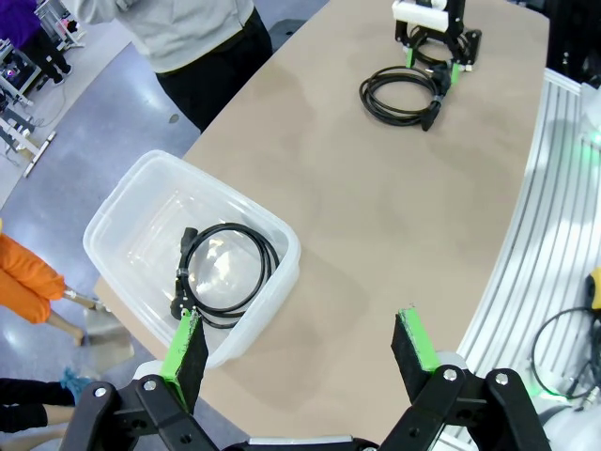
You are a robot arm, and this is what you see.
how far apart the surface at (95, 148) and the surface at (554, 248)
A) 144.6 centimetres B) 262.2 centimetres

B)

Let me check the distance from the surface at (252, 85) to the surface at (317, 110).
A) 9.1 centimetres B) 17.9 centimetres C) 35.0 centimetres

B)

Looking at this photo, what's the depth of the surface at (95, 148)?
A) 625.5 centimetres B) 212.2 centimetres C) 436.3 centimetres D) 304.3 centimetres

B)

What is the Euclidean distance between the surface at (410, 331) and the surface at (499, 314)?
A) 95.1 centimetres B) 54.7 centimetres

B)

